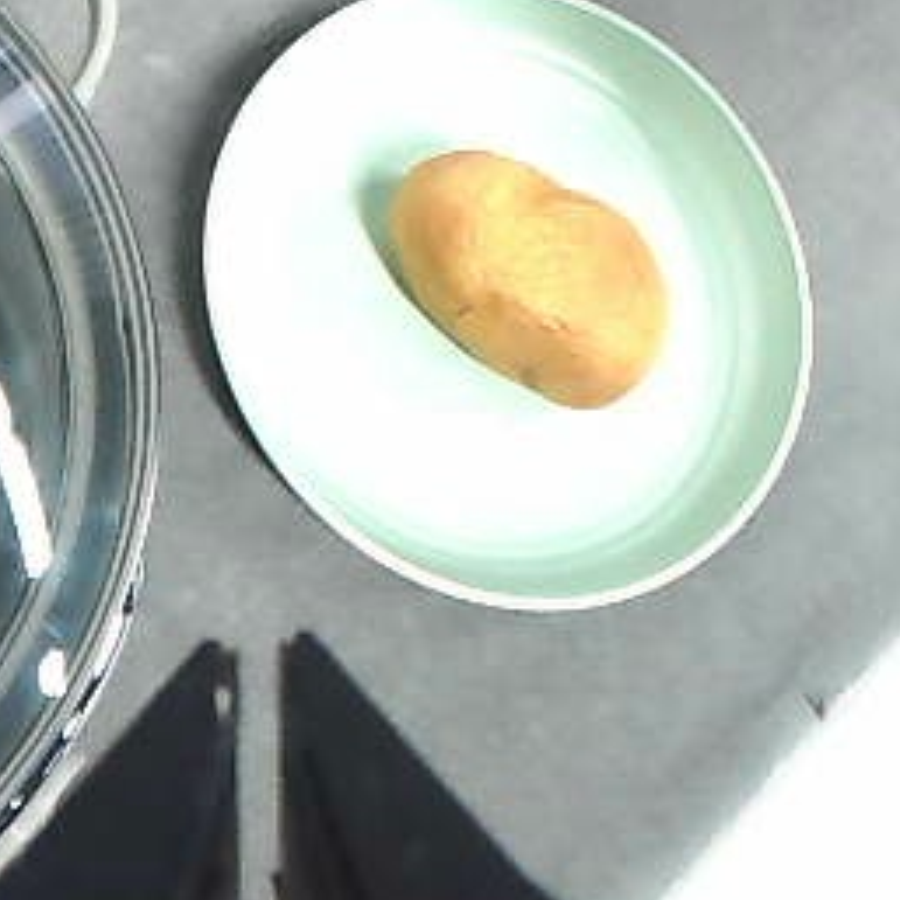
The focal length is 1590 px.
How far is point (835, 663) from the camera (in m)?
0.518
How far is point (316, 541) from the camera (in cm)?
48.5
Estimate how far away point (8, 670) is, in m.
0.321
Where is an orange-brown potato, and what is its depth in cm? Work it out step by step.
Location: (527, 267)
Opposite edges: (392, 203), (661, 346)
Apparent size = √((661 − 392)² + (346 − 203)²) = 305 px
Actual size ≈ 9.3 cm
Depth = focal length × actual size ÷ apparent size = 1590 × 9.3 ÷ 305 = 48.5 cm
